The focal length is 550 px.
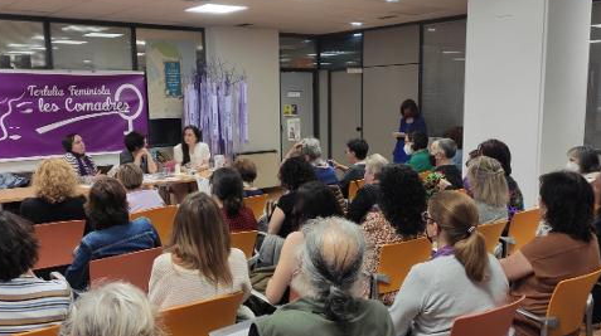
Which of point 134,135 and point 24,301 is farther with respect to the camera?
point 134,135

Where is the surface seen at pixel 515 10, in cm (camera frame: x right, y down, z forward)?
(212, -155, 543)

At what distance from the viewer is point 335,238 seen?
1.55 m

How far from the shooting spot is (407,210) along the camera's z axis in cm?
310

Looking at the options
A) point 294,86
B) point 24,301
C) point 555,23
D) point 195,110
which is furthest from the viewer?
point 294,86

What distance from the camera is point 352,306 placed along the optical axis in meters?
1.53

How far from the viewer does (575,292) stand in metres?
2.34

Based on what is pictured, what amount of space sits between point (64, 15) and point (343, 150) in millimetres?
5489

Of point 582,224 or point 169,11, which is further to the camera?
point 169,11

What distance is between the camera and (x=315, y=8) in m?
7.34

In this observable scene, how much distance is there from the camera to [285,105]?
1049 centimetres

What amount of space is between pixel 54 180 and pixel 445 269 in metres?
3.05

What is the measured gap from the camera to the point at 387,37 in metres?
9.44

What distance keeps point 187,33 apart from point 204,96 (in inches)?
45.1

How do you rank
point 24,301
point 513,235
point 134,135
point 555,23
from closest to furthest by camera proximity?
point 24,301 → point 513,235 → point 555,23 → point 134,135

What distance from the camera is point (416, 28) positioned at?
8932 millimetres

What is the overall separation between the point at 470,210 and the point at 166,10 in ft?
20.1

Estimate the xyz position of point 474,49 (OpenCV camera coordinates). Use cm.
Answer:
(185, -126, 585)

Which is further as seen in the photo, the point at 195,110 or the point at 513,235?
the point at 195,110

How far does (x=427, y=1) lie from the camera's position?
23.2 feet

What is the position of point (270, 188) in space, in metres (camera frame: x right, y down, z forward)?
(-0.53, 0.35, 9.52)

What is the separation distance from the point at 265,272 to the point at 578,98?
4.23m

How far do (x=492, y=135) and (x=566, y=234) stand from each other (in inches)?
132
